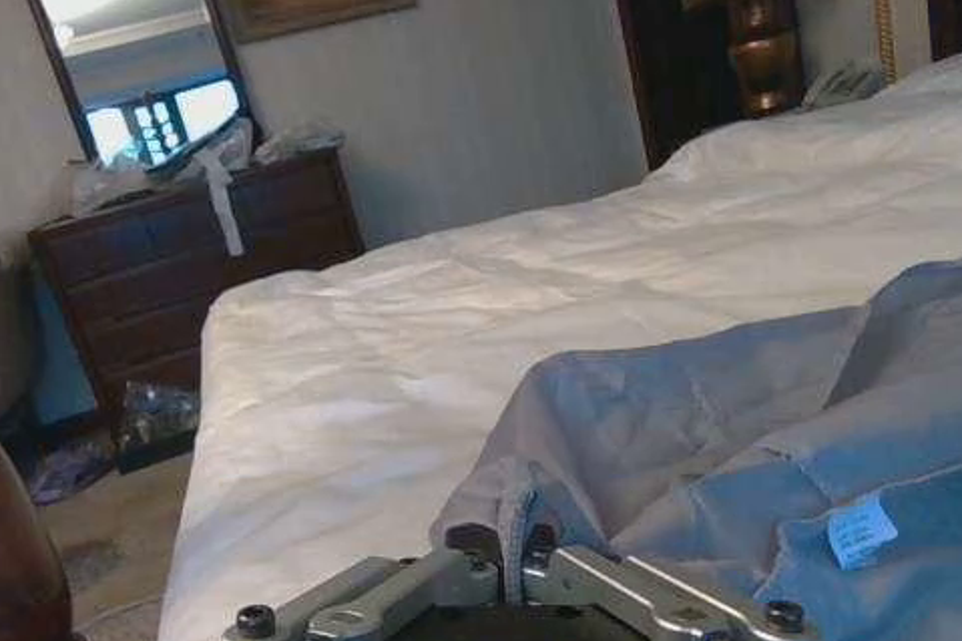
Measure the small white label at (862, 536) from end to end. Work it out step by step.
Physical span ≈ 2.0 cm
Opposite edges: (847, 508), (875, 561)
Apparent span = √((875 - 847)² + (561 - 508)²) = 60 px
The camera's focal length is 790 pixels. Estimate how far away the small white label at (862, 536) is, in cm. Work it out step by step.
Distance from the camera = focal length · physical span / apparent span = 790 · 2.0 / 60 = 26.3 cm
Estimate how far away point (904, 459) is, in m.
0.30
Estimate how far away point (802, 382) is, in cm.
41.6
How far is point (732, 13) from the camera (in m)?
2.65
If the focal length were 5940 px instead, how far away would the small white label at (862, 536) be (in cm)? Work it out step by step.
Distance from the camera = focal length · physical span / apparent span = 5940 · 2.0 / 60 = 198.0 cm
